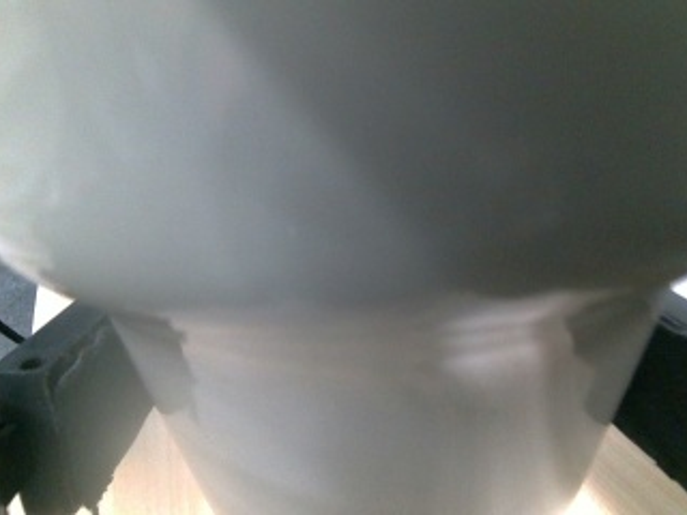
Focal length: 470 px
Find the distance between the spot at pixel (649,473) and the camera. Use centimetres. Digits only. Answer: 16.1
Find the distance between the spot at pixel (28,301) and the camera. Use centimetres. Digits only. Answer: 139.6
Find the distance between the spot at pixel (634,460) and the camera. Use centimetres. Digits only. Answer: 16.4
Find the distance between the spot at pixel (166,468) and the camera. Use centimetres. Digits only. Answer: 17.4
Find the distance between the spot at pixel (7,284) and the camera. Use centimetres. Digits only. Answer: 148.3
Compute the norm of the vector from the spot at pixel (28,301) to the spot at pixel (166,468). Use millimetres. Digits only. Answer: 1520
